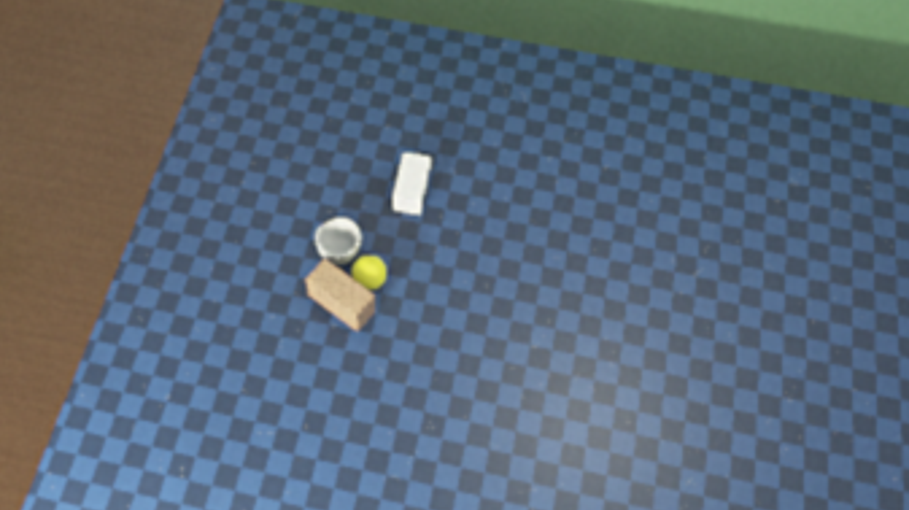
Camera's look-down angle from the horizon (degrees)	64
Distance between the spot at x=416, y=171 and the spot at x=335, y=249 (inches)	5.4
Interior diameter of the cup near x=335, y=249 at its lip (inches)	1.8
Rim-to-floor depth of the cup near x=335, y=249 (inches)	1.3
